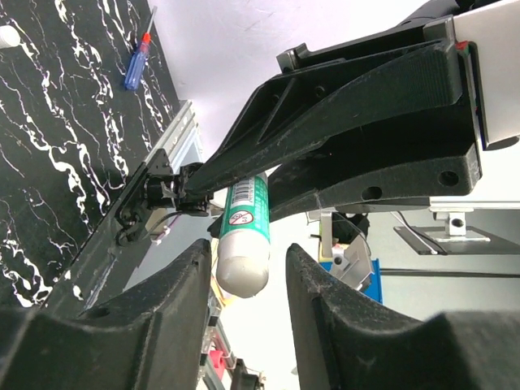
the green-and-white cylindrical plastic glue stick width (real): 18 mm
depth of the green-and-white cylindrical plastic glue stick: 125 mm
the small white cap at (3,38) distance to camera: 357 mm
